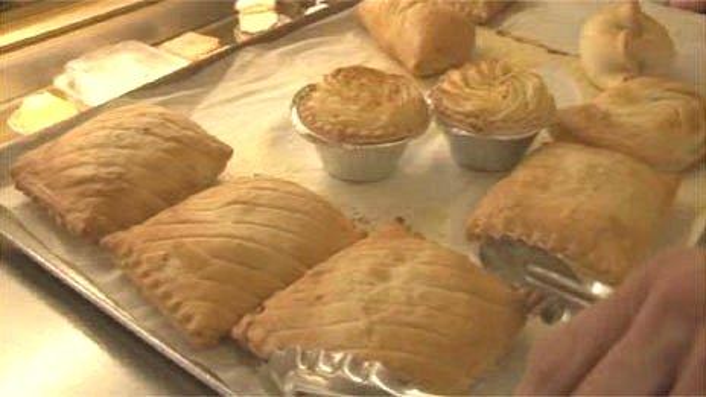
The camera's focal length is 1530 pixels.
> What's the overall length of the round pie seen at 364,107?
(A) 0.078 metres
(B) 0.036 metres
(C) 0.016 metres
(A) 0.078 metres
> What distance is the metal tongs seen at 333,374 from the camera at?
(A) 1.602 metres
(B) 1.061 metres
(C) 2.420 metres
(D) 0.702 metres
(D) 0.702 metres
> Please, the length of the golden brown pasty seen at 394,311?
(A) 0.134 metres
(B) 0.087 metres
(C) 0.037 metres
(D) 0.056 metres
(A) 0.134 metres
